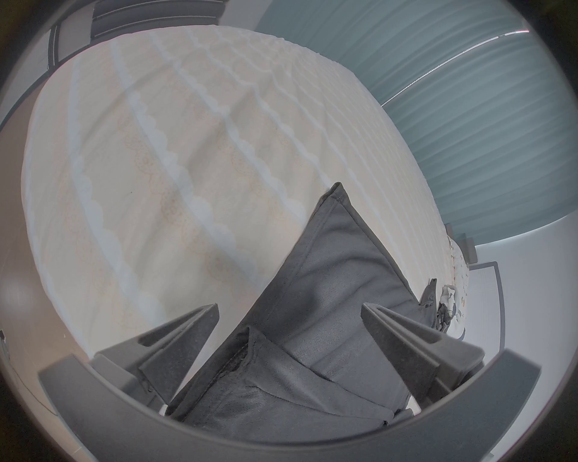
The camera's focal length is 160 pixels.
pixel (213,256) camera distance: 11.5cm
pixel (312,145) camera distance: 21.5cm
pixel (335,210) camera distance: 19.4cm
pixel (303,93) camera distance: 25.4cm
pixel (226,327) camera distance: 10.6cm
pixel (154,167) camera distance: 9.9cm
